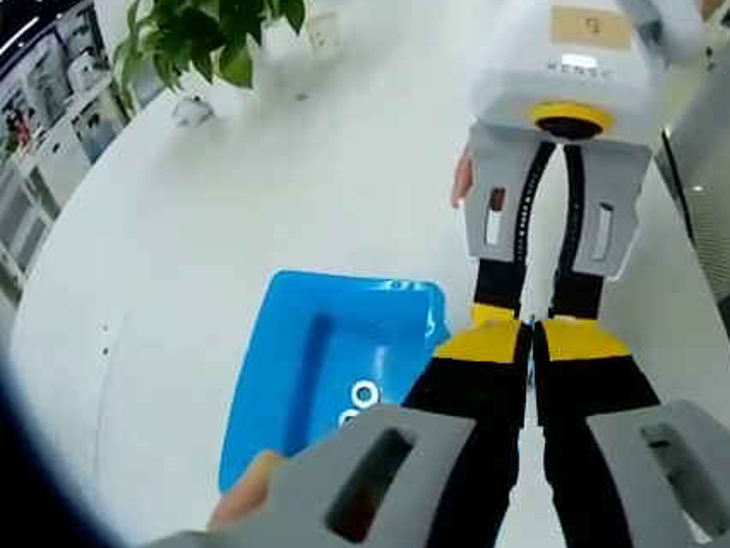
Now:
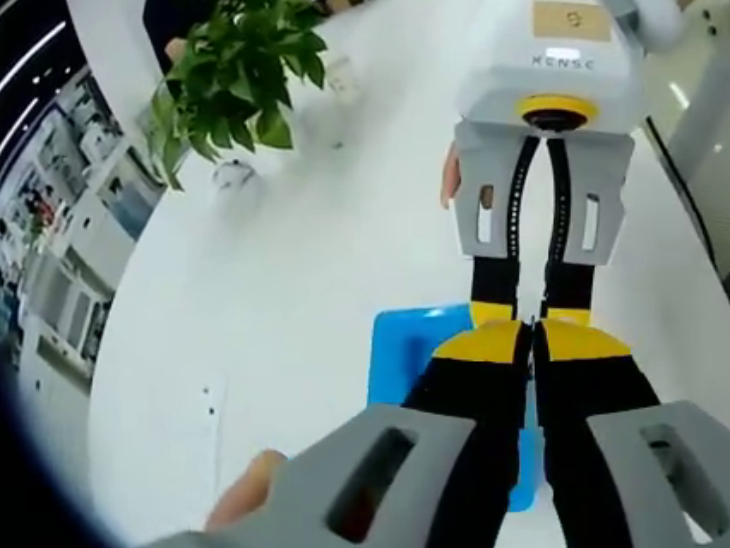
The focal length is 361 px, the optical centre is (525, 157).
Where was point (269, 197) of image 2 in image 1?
[223, 140]
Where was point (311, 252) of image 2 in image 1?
[243, 199]
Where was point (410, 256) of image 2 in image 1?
[345, 218]
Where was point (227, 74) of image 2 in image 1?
out of view
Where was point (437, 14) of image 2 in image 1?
out of view
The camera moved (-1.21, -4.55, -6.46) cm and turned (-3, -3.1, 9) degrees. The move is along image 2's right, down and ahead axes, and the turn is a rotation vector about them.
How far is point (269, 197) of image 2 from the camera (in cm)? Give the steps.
In image 1: (223, 140)
Lens distortion: too large to triangulate
Depth by eye ~ 50.8 cm
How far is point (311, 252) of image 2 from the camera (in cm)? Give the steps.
In image 1: (243, 199)
Lens distortion: too large to triangulate
Depth by eye ~ 40.4 cm
